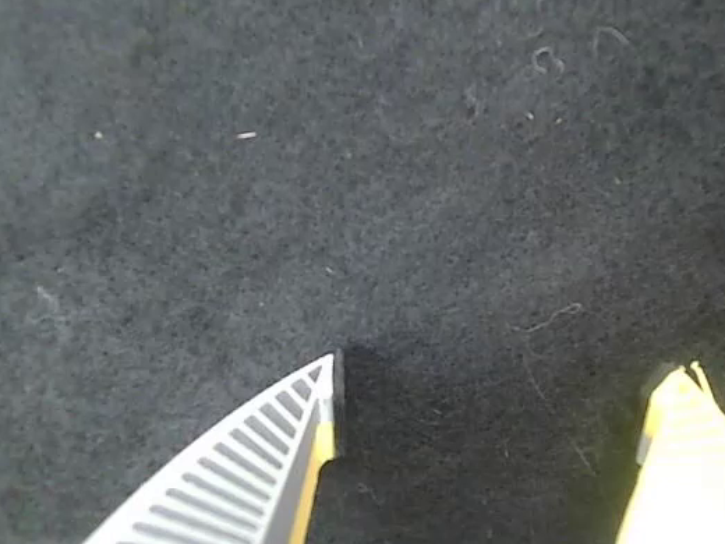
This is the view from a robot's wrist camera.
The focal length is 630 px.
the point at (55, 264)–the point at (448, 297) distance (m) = 0.075
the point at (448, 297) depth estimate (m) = 0.120
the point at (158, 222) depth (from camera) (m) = 0.121
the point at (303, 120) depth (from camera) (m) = 0.118
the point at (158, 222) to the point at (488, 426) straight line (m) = 0.074
